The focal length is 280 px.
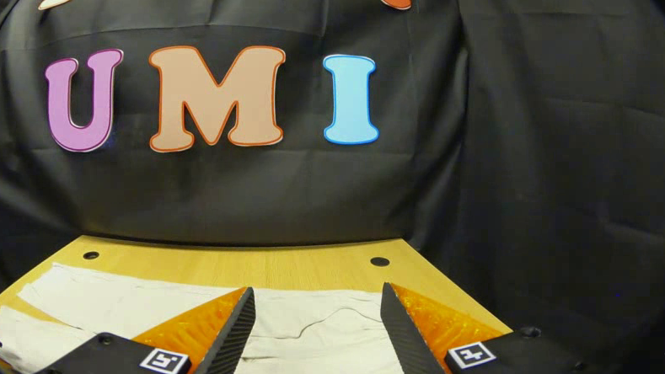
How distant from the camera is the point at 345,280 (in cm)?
57.3

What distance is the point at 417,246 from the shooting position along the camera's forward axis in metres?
0.81

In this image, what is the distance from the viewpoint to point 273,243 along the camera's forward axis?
2.327 feet

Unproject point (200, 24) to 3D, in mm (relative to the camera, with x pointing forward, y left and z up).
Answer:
(488, 319, 454)

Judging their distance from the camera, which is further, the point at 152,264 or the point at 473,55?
the point at 473,55

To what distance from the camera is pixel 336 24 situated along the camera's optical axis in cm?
62.8

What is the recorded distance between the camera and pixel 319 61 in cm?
63.7

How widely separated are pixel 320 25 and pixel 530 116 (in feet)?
2.17

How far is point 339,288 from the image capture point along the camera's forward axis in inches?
21.21

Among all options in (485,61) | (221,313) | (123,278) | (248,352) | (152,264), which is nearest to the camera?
(221,313)

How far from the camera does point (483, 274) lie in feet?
2.34

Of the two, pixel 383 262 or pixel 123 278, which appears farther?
pixel 383 262

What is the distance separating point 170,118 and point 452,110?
0.80m

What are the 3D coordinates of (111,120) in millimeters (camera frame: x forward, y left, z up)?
(449, 507, 171)

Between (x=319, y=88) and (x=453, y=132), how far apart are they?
0.44m

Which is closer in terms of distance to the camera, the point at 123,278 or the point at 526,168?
the point at 123,278

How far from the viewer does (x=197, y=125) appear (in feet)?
1.81

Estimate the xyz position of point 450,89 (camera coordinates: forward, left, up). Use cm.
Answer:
(76.9, -39.1, 35.3)

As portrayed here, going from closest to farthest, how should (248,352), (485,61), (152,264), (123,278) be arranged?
(248,352) → (123,278) → (152,264) → (485,61)

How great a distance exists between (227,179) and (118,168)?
11.45 inches

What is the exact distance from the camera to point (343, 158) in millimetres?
695

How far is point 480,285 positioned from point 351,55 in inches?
34.45

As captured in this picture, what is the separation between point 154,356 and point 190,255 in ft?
2.11
